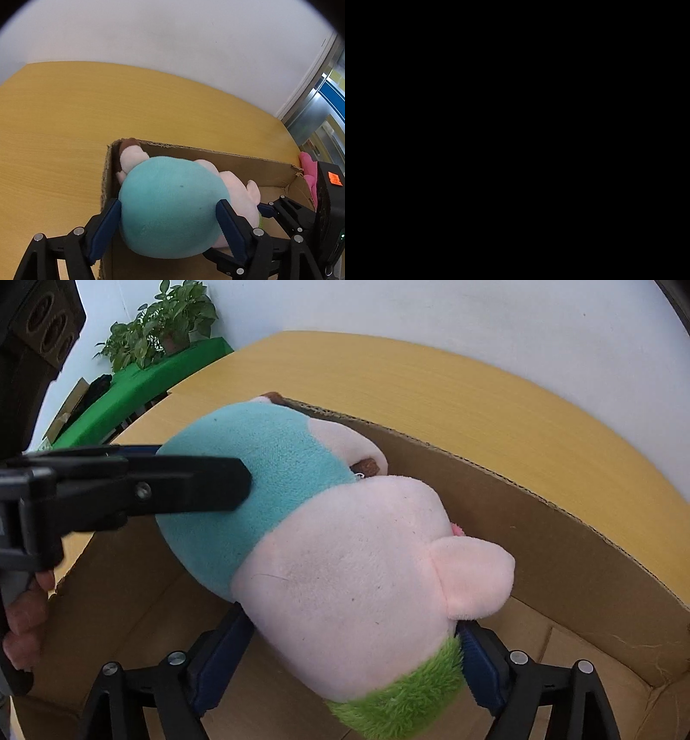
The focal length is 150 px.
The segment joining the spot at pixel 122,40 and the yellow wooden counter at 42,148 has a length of 0.44 meters.
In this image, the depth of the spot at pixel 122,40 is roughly 0.44 meters.
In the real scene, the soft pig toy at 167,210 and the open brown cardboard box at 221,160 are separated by 0.16 meters, point to point.
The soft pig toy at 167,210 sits 0.10 meters from the camera.
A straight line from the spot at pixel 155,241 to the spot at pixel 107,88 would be 0.40 meters long.
